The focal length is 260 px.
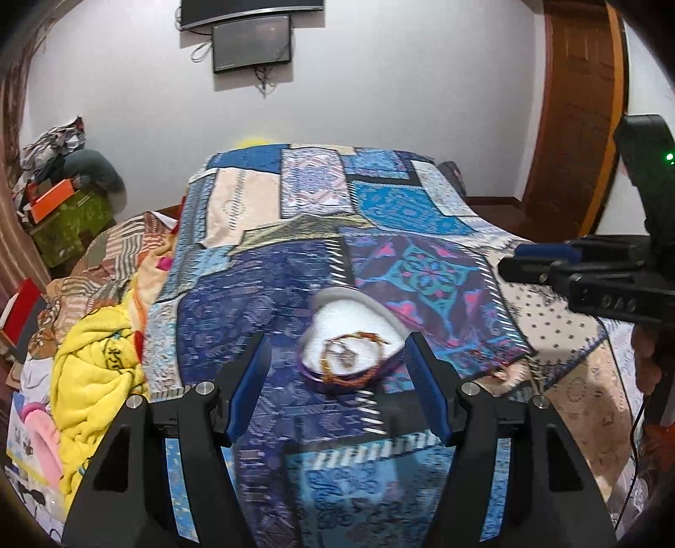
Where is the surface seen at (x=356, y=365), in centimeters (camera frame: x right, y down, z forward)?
(1.4, 7.5, 19.9)

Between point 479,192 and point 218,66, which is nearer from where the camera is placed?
point 218,66

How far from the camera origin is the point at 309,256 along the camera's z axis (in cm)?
30.7

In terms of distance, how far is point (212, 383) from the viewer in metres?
0.073

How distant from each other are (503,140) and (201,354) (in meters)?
2.184

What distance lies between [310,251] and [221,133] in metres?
1.248

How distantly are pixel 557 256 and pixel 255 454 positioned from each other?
0.276 meters

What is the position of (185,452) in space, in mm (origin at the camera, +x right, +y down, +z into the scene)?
(-40, 47, 46)

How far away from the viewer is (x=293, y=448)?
16.1cm

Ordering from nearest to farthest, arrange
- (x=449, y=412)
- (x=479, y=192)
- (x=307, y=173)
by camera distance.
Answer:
(x=449, y=412) → (x=307, y=173) → (x=479, y=192)

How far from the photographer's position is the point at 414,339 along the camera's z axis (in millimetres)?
107

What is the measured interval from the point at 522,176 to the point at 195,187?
7.659 feet

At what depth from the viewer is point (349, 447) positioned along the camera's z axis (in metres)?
0.160

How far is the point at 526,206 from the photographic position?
5.733ft

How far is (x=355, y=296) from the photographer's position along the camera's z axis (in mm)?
256

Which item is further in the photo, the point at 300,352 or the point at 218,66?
the point at 218,66

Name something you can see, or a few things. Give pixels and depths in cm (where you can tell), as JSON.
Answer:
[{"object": "bed", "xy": [236, 211], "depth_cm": 52.7}, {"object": "green box", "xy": [72, 224]}, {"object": "orange box", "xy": [53, 200]}, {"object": "wall-mounted TV", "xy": [252, 10]}, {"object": "yellow blanket", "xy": [97, 363]}, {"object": "heart-shaped jewelry box", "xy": [350, 312], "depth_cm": 24.9}]

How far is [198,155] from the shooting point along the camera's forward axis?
3.882 feet
